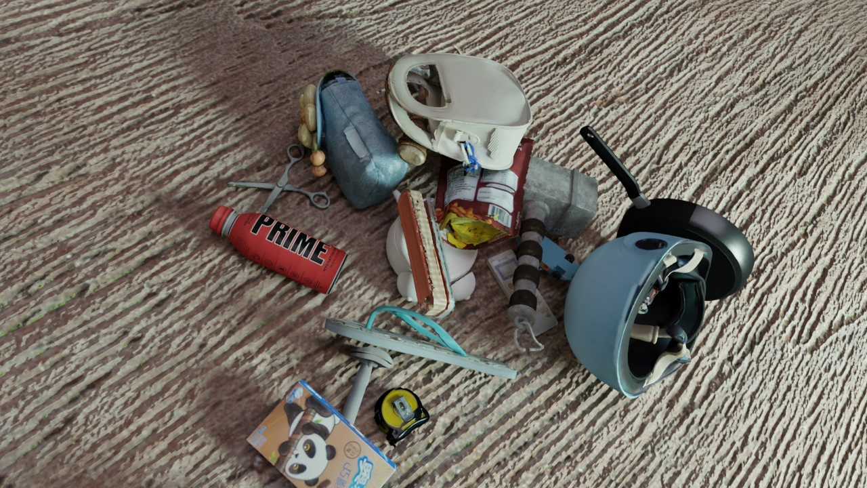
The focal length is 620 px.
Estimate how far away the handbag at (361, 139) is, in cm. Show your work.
Endpoints: (318, 82), (389, 197)
True size ≈ 19.4 cm
Apparent size = √((389 − 318)² + (197 − 82)²) = 135 px
Depth = focal length × true size / apparent size = 620 × 19.4 / 135 = 89.1 cm
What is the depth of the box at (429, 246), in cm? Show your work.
Endpoints: (410, 190), (439, 319)
True size ≈ 16.9 cm
Apparent size = √((439 − 410)² + (319 − 190)²) = 132 px
Depth = focal length × true size / apparent size = 620 × 16.9 / 132 = 79.4 cm
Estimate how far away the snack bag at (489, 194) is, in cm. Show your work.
Endpoints: (532, 139), (447, 243)
True size ≈ 18.9 cm
Apparent size = √((532 − 447)² + (243 − 139)²) = 134 px
Depth = focal length × true size / apparent size = 620 × 18.9 / 134 = 87.4 cm
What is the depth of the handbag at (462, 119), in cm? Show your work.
Endpoints: (390, 111), (531, 111)
True size ≈ 19.8 cm
Apparent size = 531 − 390 = 141 px
Depth = focal length × true size / apparent size = 620 × 19.8 / 141 = 87.1 cm
